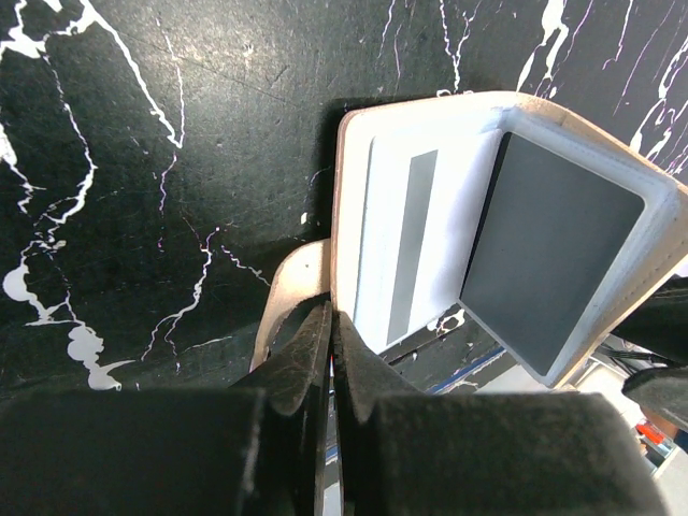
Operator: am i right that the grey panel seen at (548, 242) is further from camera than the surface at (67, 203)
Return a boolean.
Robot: True
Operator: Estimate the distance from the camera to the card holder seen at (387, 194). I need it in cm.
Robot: 13.6cm.
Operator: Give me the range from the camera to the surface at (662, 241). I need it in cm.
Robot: 12.5cm.
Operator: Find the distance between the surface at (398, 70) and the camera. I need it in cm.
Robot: 11.9cm.
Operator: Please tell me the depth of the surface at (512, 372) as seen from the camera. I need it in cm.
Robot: 42.3cm.
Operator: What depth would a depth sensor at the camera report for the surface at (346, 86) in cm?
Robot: 11.2cm.
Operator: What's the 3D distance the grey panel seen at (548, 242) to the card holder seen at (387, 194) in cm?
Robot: 6.9cm.
